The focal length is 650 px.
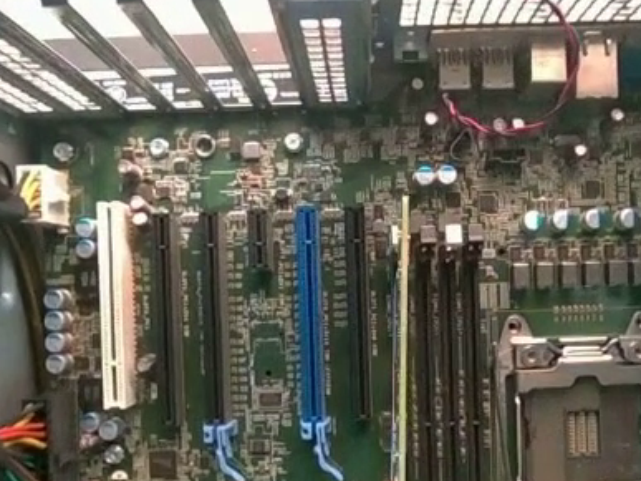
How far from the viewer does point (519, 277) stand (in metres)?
0.272

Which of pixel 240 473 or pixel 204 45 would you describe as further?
pixel 240 473

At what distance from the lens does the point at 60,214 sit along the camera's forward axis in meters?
0.285

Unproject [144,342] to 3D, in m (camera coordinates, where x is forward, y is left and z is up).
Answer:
(0.285, 0.075, -0.044)

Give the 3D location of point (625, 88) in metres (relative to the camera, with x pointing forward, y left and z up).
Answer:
(0.280, -0.133, 0.066)

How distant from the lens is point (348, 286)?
277mm

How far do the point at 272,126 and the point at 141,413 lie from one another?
0.448 ft

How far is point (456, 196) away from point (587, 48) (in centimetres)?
7.7

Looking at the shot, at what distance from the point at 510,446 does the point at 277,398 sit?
103 millimetres

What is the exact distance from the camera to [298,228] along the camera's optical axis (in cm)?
27.7

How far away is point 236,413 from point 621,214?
0.186 m

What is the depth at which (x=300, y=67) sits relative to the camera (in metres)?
0.235

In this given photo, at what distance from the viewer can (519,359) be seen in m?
0.270

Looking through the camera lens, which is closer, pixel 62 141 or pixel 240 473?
pixel 240 473

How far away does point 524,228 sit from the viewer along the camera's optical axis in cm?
27.3

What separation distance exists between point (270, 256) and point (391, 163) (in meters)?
0.066

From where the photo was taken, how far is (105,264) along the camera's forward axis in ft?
0.905

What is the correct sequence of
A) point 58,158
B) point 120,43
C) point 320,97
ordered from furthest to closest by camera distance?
point 58,158
point 320,97
point 120,43

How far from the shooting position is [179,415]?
274mm

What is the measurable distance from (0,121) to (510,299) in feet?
0.737

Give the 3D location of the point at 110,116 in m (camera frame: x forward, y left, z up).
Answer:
(0.294, 0.090, 0.053)

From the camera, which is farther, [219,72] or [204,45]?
[219,72]

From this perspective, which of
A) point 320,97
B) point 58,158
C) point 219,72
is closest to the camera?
point 219,72
